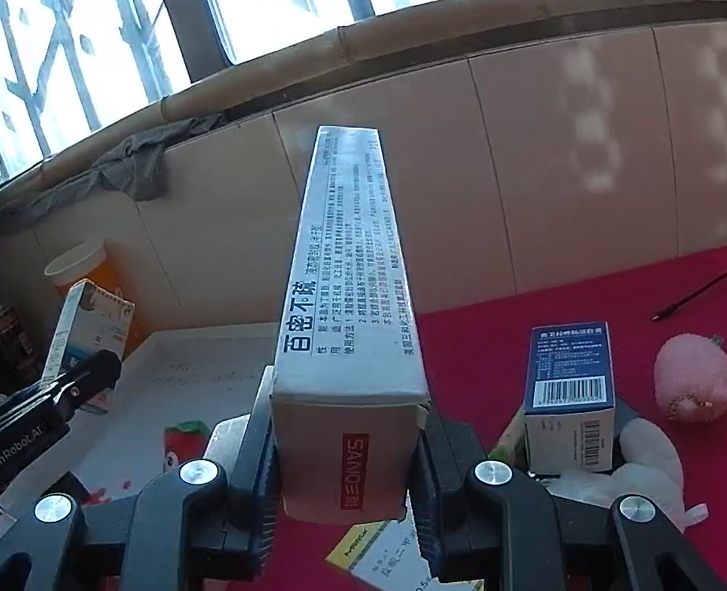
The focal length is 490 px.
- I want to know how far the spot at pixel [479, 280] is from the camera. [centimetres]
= 50.8
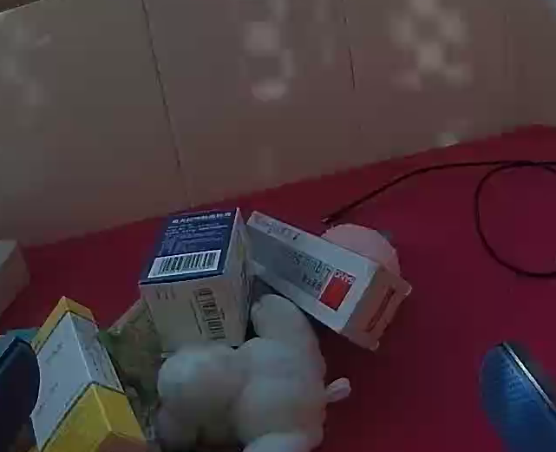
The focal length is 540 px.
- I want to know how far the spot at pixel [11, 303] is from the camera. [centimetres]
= 44.9
